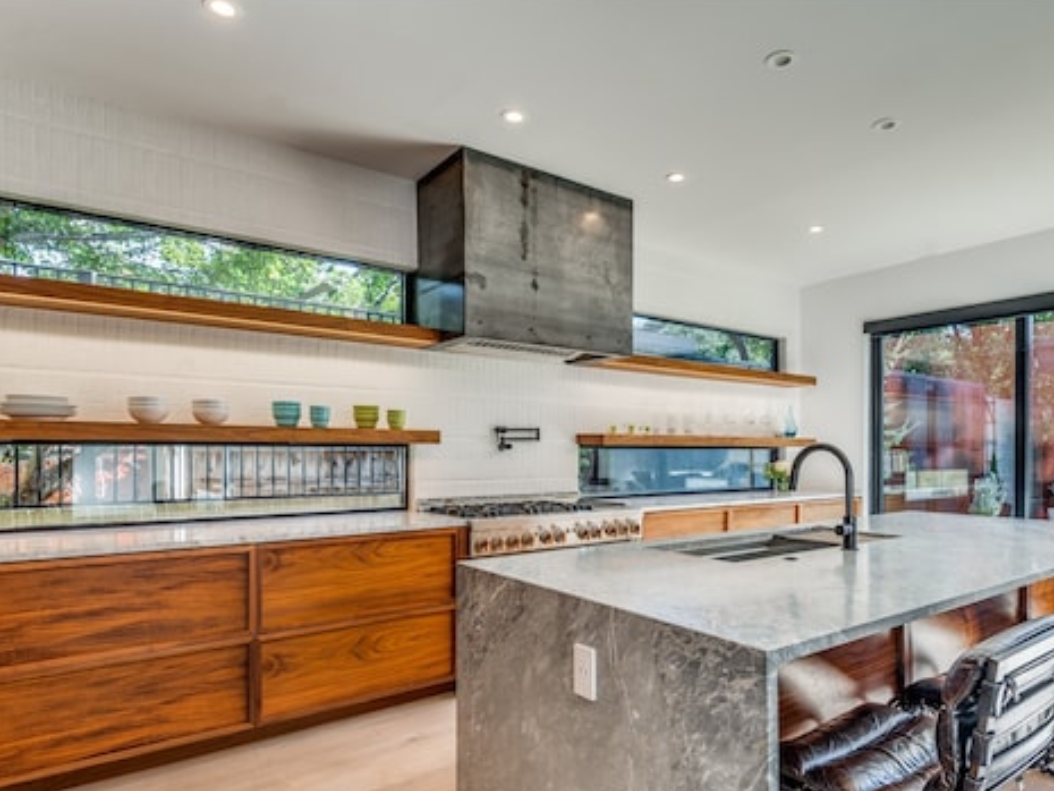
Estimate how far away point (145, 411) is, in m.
2.942
